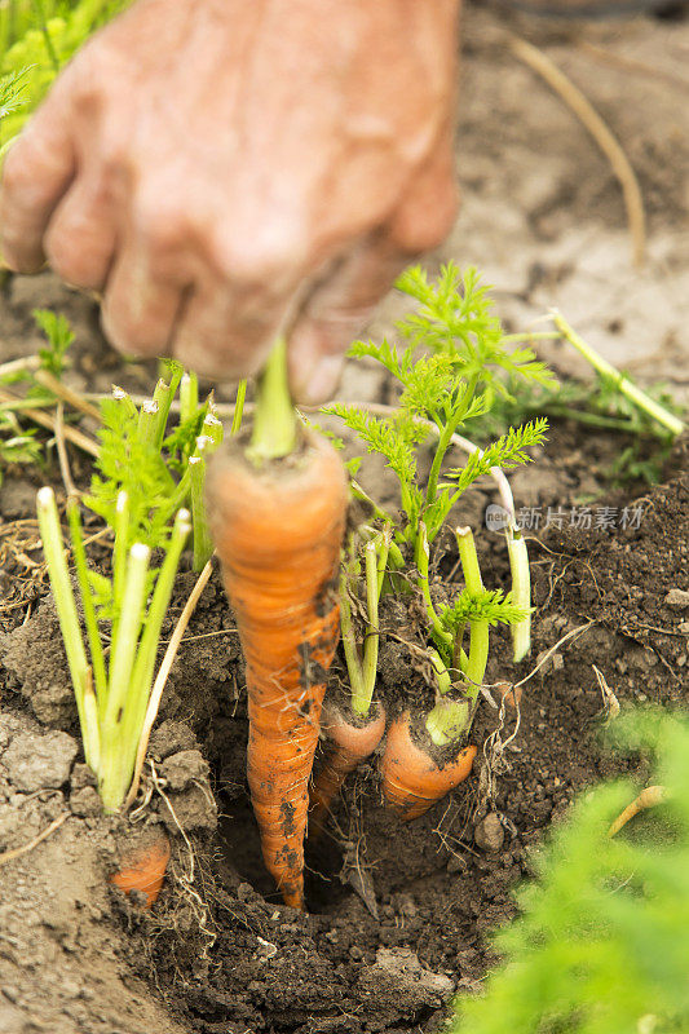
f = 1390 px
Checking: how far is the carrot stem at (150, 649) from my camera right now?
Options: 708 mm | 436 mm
436 mm
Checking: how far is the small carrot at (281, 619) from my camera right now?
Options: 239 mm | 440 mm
440 mm
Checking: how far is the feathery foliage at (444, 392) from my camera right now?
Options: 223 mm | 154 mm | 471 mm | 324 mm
471 mm
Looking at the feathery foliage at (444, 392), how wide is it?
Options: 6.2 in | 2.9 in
2.9 in
